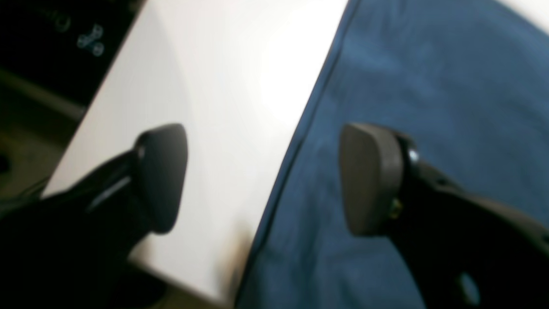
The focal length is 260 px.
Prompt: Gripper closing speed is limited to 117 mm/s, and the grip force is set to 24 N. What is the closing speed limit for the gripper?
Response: 117 mm/s

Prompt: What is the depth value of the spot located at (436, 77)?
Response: 24.3 centimeters

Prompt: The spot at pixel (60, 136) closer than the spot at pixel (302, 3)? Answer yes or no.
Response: no

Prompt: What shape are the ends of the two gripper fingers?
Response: Rounded and blunt

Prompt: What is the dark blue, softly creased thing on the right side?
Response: It is a piece of blue fabric.

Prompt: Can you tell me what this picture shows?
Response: Two dark gripper fingers reach over a pale, flat surface partly covered by blue fabric, with a dark, blurry area off to the left.

